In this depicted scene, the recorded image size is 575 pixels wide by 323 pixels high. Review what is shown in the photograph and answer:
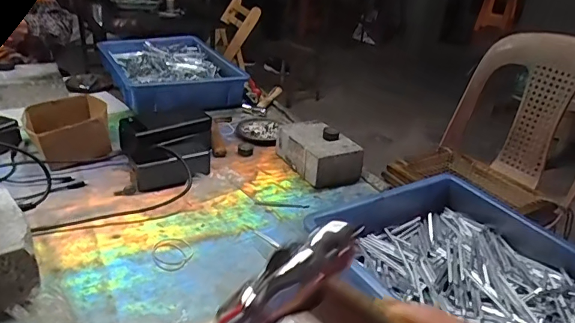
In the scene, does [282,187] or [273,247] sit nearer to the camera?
[273,247]

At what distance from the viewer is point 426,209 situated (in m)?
0.69

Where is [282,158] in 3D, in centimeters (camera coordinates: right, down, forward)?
(-0.9, -0.5, 86.3)

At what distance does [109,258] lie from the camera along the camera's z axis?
1.935 feet

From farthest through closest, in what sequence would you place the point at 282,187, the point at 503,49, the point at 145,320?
the point at 503,49 > the point at 282,187 > the point at 145,320

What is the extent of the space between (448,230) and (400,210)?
7.3cm

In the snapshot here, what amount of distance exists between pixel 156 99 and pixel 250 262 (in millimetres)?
525

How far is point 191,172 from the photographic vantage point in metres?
0.73

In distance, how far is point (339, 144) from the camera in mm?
811

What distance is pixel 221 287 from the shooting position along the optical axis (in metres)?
0.57

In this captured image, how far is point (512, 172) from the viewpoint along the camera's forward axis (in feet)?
3.83

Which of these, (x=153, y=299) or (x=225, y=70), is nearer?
(x=153, y=299)

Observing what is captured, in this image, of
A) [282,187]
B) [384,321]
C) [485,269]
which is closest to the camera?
[384,321]

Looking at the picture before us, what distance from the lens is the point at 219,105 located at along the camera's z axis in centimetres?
103.7

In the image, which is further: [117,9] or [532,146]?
[117,9]

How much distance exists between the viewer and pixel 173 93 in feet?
3.30

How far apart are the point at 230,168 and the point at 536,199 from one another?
677 mm

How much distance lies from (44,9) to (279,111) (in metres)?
0.69

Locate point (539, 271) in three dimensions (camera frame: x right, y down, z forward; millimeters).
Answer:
(322, 140, 579)

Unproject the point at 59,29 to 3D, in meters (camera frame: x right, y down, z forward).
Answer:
(-0.608, -0.350, 1.210)

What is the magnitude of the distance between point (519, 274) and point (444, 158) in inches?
24.81

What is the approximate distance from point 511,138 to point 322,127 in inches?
22.28

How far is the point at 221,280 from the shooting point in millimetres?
579
